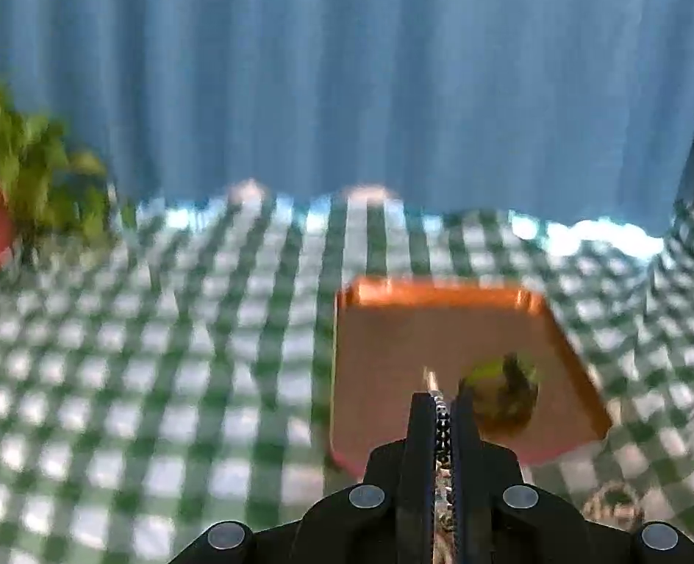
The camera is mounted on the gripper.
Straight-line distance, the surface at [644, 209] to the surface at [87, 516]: 846 millimeters.
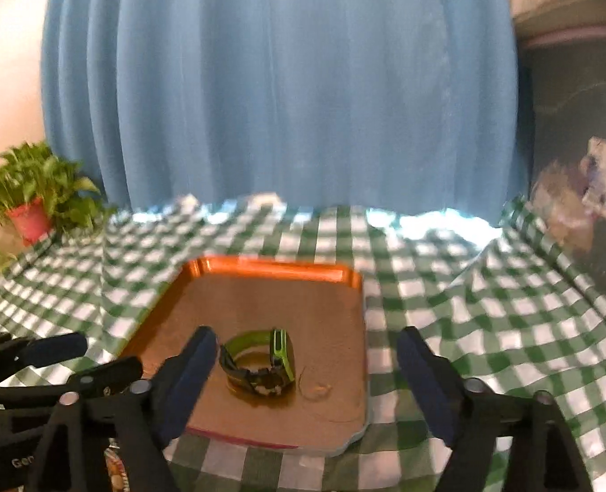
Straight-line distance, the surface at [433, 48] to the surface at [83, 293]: 710 millimeters.
